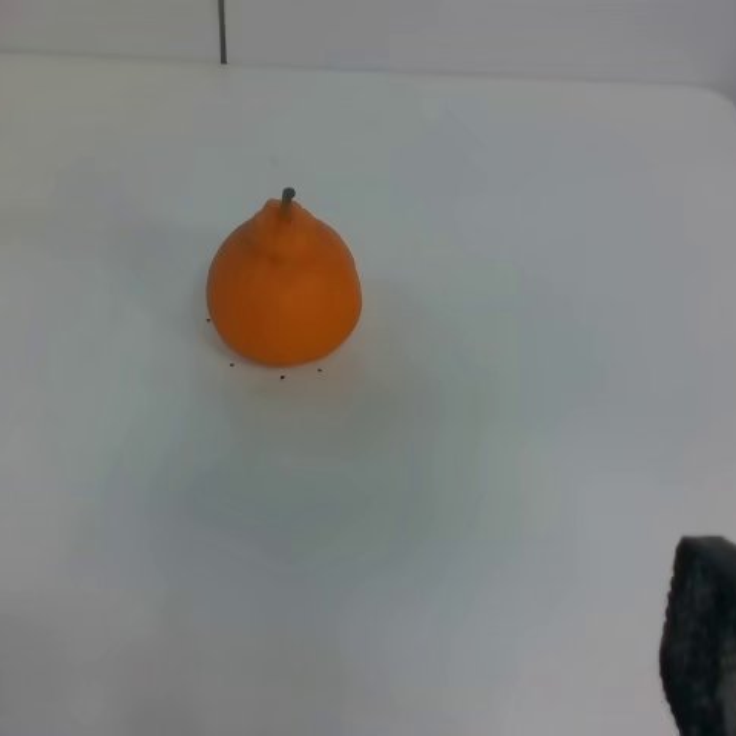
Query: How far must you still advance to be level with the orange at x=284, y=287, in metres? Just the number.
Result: 0.323
